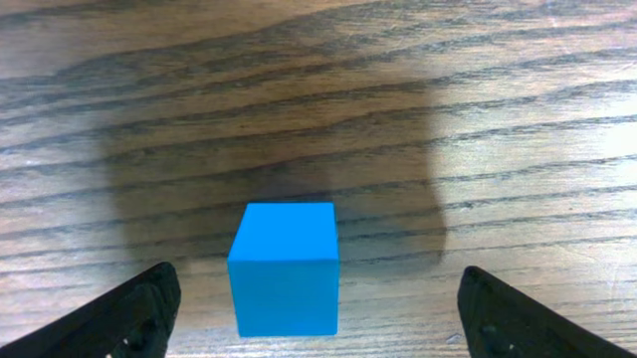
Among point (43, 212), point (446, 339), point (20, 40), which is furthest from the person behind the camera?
point (446, 339)

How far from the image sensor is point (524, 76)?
83mm

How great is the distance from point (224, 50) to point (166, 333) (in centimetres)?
8.2

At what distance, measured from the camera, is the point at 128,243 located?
10.4 cm

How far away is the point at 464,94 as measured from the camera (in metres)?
0.09

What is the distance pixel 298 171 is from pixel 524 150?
0.213 feet

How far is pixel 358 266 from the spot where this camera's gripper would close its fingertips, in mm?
18

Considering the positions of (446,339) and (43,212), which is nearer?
(43,212)

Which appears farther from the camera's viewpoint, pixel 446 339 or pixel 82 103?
pixel 446 339

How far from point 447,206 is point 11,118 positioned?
0.12m

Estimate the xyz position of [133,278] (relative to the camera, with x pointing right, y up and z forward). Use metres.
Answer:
(-0.049, -0.026, 0.086)

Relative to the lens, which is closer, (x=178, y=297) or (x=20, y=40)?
(x=20, y=40)

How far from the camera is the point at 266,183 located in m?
0.10

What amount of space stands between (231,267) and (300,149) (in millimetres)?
36

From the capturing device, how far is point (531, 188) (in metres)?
0.10

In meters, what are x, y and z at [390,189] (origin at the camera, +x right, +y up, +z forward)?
(0.021, -0.002, 0.096)

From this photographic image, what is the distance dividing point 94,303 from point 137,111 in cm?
4.8

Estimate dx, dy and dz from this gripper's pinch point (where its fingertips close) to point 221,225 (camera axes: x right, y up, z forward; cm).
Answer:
(-3.1, 1.6, 0.4)

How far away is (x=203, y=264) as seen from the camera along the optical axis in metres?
0.11

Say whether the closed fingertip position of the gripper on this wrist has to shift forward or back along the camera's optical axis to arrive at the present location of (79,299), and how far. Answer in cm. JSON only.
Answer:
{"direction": "forward", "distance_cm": 1.8}

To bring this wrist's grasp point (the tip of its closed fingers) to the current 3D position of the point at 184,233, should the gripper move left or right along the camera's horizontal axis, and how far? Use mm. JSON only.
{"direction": "left", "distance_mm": 43}

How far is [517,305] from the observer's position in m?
0.07

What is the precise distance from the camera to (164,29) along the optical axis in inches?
3.02

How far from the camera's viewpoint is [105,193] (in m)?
0.10

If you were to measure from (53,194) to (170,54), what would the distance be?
0.190 ft

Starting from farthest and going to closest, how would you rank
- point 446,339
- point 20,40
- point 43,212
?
point 446,339
point 43,212
point 20,40

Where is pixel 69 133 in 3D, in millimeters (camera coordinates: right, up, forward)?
(-68, 13, 88)
